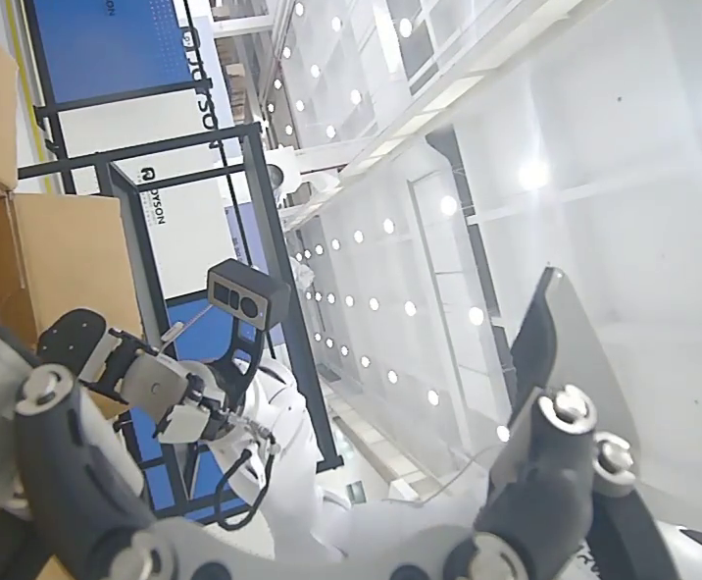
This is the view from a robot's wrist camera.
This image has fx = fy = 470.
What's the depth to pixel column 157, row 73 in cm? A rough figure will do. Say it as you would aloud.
three hundred one centimetres
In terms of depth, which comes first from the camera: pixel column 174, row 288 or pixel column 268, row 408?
pixel column 268, row 408
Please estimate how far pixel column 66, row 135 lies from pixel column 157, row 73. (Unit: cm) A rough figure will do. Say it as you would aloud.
seventy-five centimetres
